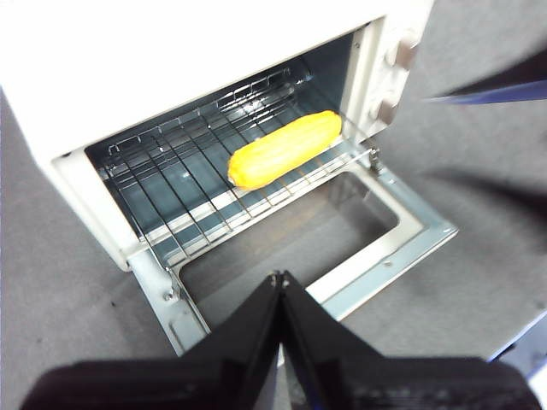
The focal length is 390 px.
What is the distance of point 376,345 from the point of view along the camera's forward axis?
1.240ft

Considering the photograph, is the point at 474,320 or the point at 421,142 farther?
the point at 421,142

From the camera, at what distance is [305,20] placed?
306mm

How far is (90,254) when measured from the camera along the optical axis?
1.405 ft

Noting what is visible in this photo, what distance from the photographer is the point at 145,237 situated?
36.6 centimetres

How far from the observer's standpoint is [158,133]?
47.0 cm

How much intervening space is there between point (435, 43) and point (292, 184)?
0.389 metres

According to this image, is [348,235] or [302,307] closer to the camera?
[302,307]

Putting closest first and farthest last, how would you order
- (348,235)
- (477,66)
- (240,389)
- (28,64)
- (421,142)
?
1. (240,389)
2. (28,64)
3. (348,235)
4. (421,142)
5. (477,66)

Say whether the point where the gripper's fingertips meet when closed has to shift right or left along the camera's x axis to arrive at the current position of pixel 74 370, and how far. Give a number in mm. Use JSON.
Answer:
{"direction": "left", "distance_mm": 30}

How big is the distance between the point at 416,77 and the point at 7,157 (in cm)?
58.2

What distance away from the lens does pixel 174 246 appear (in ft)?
1.320

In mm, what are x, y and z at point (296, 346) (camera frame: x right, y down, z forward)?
(4, 33, 91)

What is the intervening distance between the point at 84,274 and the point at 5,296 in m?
0.079

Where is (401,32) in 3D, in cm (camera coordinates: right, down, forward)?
(11.4, -16.3, 36.6)

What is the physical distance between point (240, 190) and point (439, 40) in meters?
0.460

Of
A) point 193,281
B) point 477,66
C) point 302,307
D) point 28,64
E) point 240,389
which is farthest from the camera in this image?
point 477,66

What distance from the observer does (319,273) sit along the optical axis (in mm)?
419

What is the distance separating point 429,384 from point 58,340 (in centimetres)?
41.5

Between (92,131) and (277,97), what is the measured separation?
0.302 m

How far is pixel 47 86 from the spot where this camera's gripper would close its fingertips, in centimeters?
20.2

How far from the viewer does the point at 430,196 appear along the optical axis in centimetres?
47.6

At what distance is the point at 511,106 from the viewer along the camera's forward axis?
0.563m

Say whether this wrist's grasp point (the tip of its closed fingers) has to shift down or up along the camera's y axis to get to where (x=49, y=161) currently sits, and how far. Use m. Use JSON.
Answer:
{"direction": "up", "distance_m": 0.057}

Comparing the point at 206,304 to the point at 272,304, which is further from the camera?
the point at 206,304

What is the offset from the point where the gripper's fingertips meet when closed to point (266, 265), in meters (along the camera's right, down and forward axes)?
(-0.016, 0.036, 0.301)

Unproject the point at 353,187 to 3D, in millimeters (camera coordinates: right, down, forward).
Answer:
(91, -23, 481)
